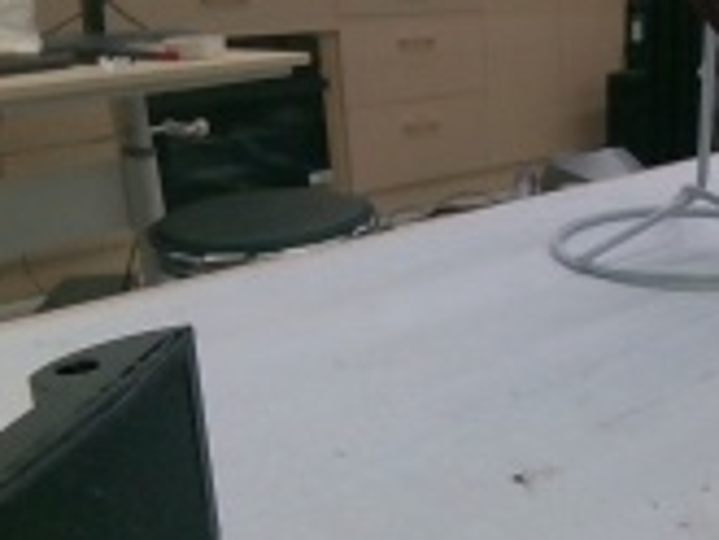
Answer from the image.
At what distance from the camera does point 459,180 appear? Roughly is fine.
about 129 inches

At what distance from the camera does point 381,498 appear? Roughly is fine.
about 10 inches

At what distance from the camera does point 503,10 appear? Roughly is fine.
about 126 inches

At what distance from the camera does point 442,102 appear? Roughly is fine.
about 124 inches

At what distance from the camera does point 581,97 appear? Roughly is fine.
about 137 inches

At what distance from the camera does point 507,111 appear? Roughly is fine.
about 131 inches

